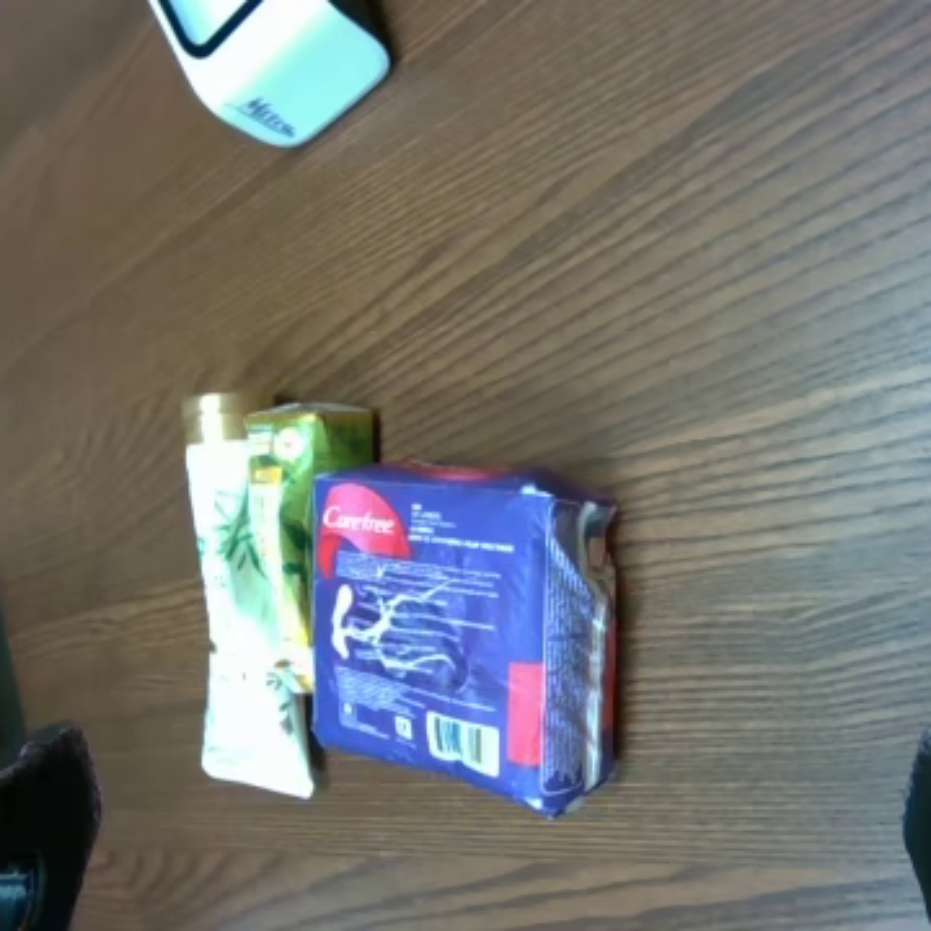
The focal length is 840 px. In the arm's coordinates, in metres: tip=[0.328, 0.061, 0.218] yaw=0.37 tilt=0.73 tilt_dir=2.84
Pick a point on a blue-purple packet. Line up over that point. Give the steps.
Blue-purple packet: pixel (461, 552)
Spot straight below the gripper: (883, 567)
Error right in the picture ≈ -0.135 m
Error up in the picture ≈ 0.001 m
Picture right, in the arm's axes = (cos(yaw), sin(yaw)) = (cos(0.37), sin(0.37)) = (0.932, 0.362)
Picture up, in the arm's axes = (-sin(yaw), cos(yaw)) = (-0.362, 0.932)
Move = error right · picture right + error up · picture up = -0.135 · (0.932, 0.362) + 0.001 · (-0.362, 0.932) = (-0.126, -0.048) m
New position = tip + move = (0.328, 0.061) + (-0.126, -0.048) = (0.202, 0.013) m
Distance to move = √((-0.126)² + (-0.048)²) = 0.135 m
Already lined up (within 0.02 m)? 0.135 ≥ 0.02, so no
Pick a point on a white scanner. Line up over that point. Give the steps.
White scanner: pixel (283, 60)
Spot straight below the gripper: (883, 567)
Error right in the picture ≈ -0.252 m
Error up in the picture ≈ 0.222 m
Picture right, in the arm's axes = (cos(yaw), sin(yaw)) = (cos(0.37), sin(0.37)) = (0.932, 0.362)
Picture up, in the arm's axes = (-sin(yaw), cos(yaw)) = (-0.362, 0.932)
Move = error right · picture right + error up · picture up = -0.252 · (0.932, 0.362) + 0.222 · (-0.362, 0.932) = (-0.315, 0.116) m
New position = tip + move = (0.328, 0.061) + (-0.315, 0.116) = (0.013, 0.177) m
Distance to move = √((-0.315)² + 0.116²) = 0.336 m
Already lined up (within 0.02 m)? 0.336 ≥ 0.02, so no
